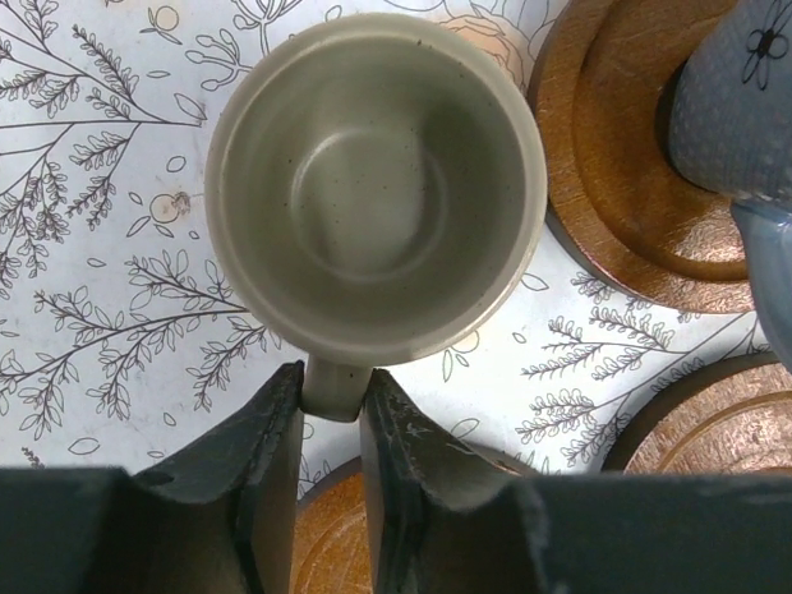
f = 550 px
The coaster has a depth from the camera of 15 cm.
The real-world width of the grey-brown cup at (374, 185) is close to 7 cm.
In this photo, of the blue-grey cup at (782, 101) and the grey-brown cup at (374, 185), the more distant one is the grey-brown cup.
